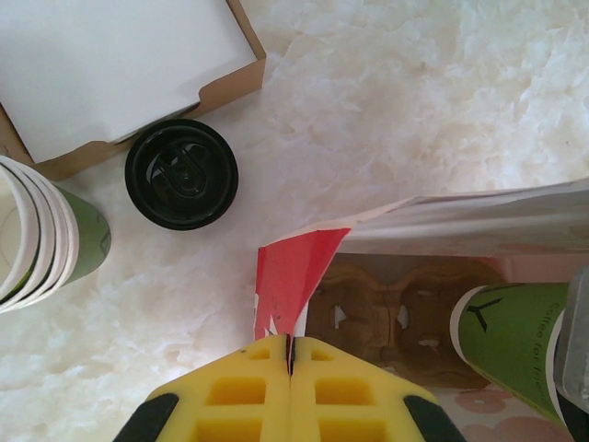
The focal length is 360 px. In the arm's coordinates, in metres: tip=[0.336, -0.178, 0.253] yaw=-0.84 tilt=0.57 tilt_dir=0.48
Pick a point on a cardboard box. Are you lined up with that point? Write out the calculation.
Cardboard box: at (236, 85)
Where the gripper would land: (249, 287)
Offset right in the picture ≈ -0.016 m
Offset up in the picture ≈ 0.171 m
Picture right, in the arm's axes = (cos(yaw), sin(yaw)) = (cos(-0.84), sin(-0.84)) = (0.667, -0.745)
Picture up, in the arm's axes = (-sin(yaw), cos(yaw)) = (0.745, 0.667)
Move = offset right × picture right + offset up × picture up = -0.016 × (0.667, -0.745) + 0.171 × (0.745, 0.667) = (0.117, 0.126) m
Target = tip + move = (0.336, -0.178) + (0.117, 0.126) = (0.453, -0.052) m
Distance to move = √(0.117² + 0.126²) = 0.172 m
Lined up (within 0.02 m)? 0.172 ≥ 0.02, so no
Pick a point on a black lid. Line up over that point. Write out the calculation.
Black lid: at (180, 168)
Where the gripper would land: (249, 287)
Offset right in the picture ≈ -0.061 m
Offset up in the picture ≈ 0.101 m
Picture right, in the arm's axes = (cos(yaw), sin(yaw)) = (cos(-0.84), sin(-0.84)) = (0.667, -0.745)
Picture up, in the arm's axes = (-sin(yaw), cos(yaw)) = (0.745, 0.667)
Move = offset right × picture right + offset up × picture up = -0.061 × (0.667, -0.745) + 0.101 × (0.745, 0.667) = (0.035, 0.113) m
Target = tip + move = (0.336, -0.178) + (0.035, 0.113) = (0.371, -0.065) m
Distance to move = √(0.035² + 0.113²) = 0.118 m
Already lined up (within 0.02 m)? 0.118 ≥ 0.02, so no
